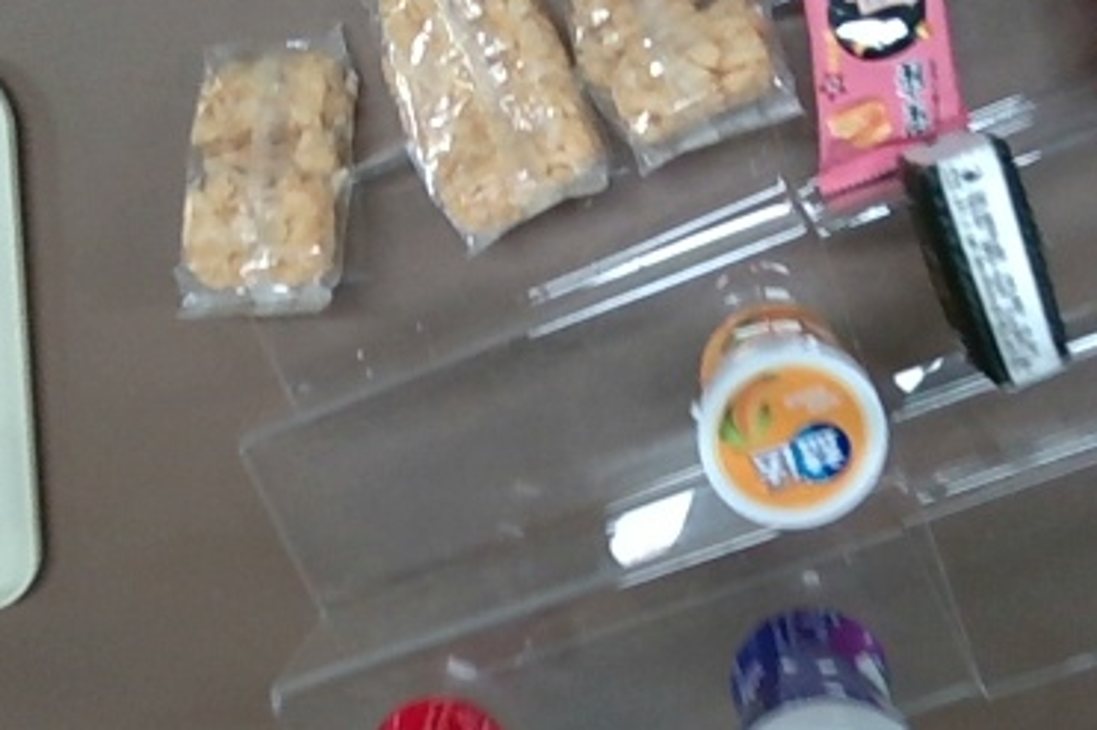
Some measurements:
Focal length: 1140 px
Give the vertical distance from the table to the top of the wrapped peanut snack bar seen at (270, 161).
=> around 5.7 centimetres
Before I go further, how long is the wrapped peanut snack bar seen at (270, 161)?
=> around 11.1 centimetres
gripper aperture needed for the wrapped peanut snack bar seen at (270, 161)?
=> around 6.5 centimetres
